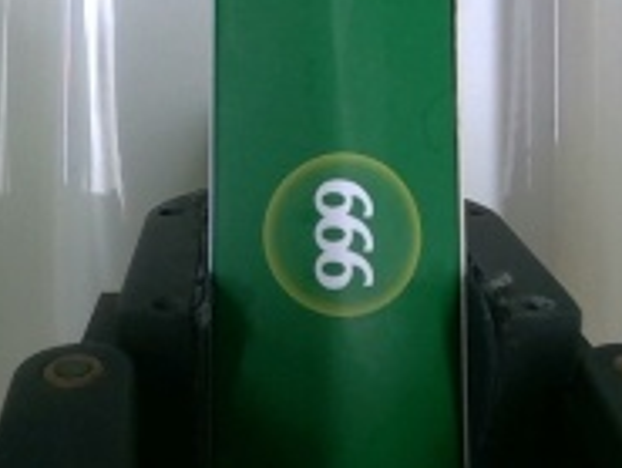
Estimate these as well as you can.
Input: quick q: the green box at [337, 230] under 120 mm from the cam?
Output: Yes
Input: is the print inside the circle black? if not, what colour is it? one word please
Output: white
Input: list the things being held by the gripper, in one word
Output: box
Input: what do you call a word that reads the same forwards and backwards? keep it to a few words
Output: it's called a palindrome
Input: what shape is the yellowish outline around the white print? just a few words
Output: a round ring
